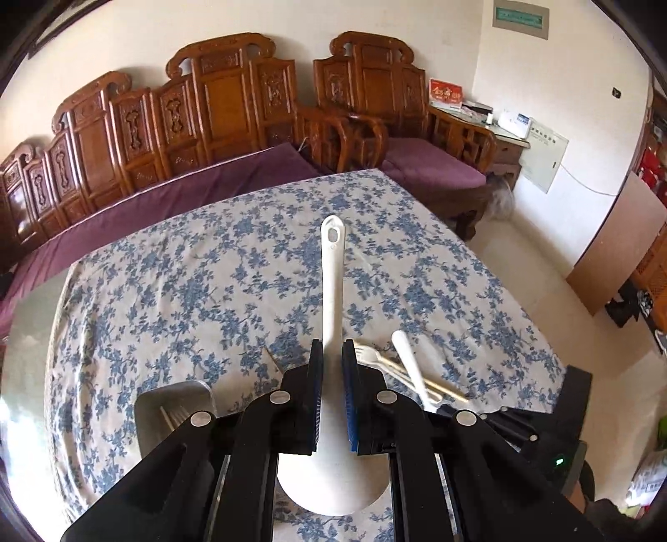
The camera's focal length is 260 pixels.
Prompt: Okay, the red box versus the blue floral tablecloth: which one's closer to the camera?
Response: The blue floral tablecloth.

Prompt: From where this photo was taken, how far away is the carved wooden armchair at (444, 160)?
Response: Approximately 106.1 cm.

